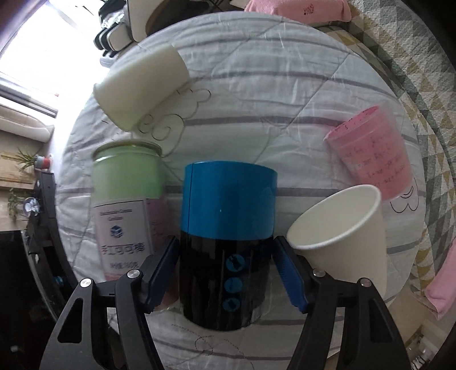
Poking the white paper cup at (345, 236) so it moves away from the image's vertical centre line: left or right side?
left
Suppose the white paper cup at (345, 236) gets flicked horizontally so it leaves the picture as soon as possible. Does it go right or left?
right
